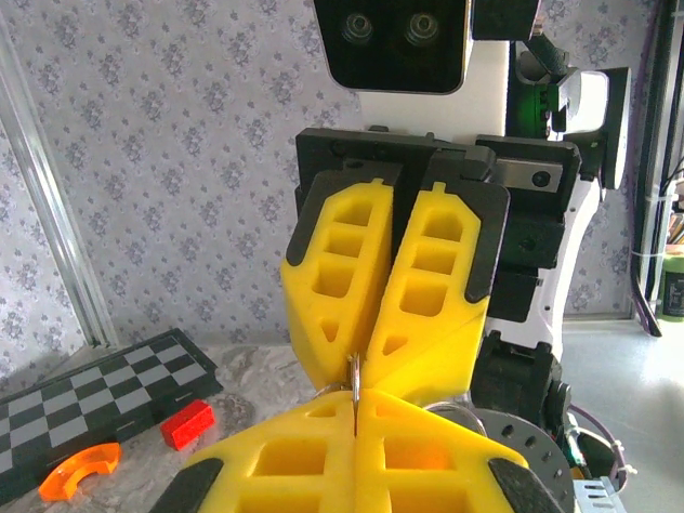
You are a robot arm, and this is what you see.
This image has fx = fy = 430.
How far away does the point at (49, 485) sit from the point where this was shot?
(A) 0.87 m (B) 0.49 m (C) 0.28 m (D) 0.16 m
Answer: B
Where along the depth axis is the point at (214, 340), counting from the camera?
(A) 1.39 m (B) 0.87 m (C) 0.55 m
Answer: B
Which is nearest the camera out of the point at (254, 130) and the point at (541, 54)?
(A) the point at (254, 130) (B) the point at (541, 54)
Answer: B
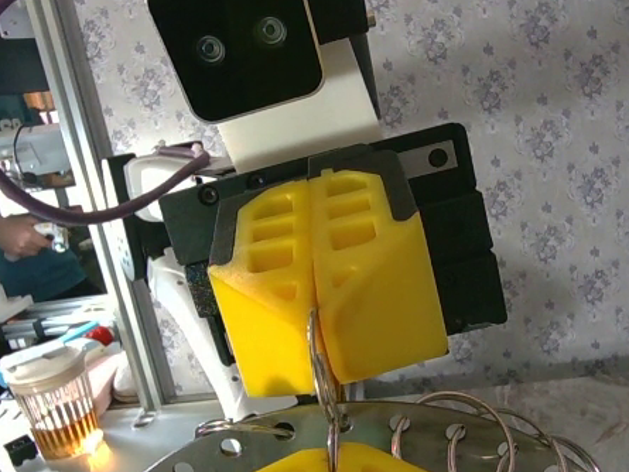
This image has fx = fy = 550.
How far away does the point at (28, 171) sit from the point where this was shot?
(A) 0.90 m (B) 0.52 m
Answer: A
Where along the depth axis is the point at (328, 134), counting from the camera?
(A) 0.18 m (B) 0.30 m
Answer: A
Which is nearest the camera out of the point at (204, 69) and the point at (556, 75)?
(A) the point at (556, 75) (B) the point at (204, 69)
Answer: B
